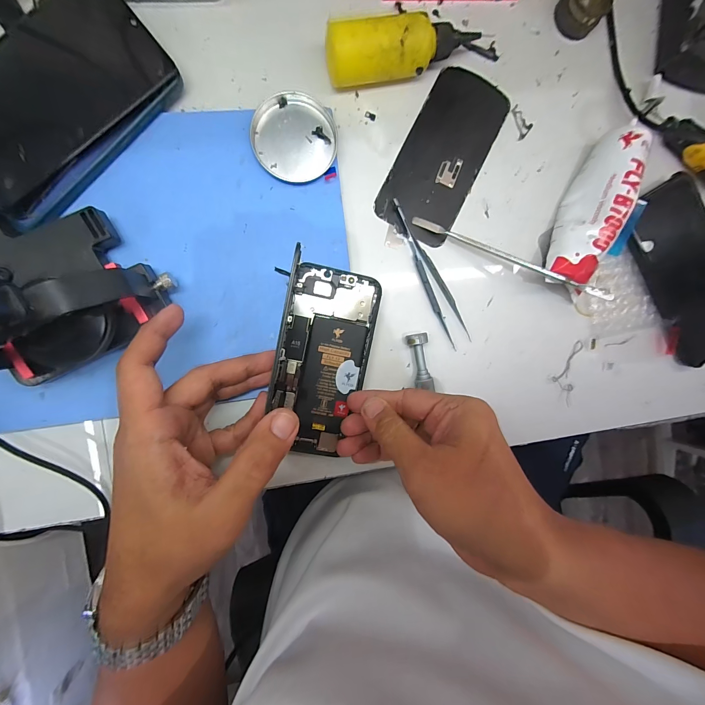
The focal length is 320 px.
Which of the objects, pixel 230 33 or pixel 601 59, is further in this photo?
pixel 601 59

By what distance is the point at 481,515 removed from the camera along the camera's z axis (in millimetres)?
168

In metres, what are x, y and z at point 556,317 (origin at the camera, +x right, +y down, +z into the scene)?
(0.185, -0.032, 0.288)

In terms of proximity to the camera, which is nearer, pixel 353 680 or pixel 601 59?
pixel 353 680

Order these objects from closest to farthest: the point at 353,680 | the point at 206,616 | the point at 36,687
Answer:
the point at 353,680, the point at 206,616, the point at 36,687

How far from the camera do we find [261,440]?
0.551ft

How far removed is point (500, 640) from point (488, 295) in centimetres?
24.5

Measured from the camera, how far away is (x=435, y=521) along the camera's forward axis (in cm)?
17.7

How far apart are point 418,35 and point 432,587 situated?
1.340ft

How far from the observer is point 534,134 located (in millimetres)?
280

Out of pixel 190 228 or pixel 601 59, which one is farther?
pixel 601 59

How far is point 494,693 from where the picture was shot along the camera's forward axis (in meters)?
0.172

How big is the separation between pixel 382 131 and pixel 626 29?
27.5 centimetres

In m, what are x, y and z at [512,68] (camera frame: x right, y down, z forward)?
(0.140, -0.249, 0.278)

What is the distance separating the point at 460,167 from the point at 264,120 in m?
0.164

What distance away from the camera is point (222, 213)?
0.245 m

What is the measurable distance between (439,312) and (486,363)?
0.211ft

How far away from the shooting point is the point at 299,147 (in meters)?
0.250

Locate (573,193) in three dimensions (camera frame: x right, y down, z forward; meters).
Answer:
(0.192, -0.139, 0.277)

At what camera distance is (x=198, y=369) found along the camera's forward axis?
0.214m

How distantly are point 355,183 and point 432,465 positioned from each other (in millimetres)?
226

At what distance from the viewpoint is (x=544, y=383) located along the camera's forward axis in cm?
28.7

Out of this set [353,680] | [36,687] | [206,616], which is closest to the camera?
[353,680]
